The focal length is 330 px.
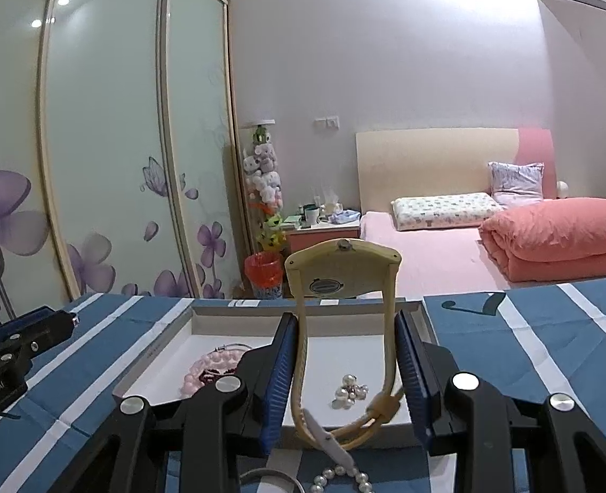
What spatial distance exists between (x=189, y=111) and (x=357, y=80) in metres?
1.148

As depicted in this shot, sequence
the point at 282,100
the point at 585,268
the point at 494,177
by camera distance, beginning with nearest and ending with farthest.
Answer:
the point at 585,268, the point at 494,177, the point at 282,100

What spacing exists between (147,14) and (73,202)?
3.413 ft

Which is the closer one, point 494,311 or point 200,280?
point 494,311

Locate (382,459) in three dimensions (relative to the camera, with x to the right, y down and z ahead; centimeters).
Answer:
(5.7, 17.1, 21.8)

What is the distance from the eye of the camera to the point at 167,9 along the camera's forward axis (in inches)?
51.88

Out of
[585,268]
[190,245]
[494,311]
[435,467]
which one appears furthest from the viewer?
[190,245]

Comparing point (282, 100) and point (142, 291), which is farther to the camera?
point (282, 100)

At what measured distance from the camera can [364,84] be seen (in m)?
2.057

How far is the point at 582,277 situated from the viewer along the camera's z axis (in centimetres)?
92.1

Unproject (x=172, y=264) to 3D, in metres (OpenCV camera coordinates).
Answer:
(-0.674, 0.092, 1.604)

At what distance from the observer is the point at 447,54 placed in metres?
1.864

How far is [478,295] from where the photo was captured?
1.459 feet

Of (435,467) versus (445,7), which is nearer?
(435,467)

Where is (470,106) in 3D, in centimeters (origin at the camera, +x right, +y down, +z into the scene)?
(114.7, -98.8, 193.7)

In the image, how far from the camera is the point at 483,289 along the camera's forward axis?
3.445ft

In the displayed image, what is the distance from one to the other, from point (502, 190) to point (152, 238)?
2106 millimetres

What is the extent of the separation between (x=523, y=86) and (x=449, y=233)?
53.67 inches

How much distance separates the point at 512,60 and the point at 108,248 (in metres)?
2.714

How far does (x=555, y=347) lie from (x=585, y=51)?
2.847m

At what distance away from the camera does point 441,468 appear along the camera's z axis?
0.195 m

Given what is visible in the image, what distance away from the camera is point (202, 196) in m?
1.884

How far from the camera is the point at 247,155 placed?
7.221ft
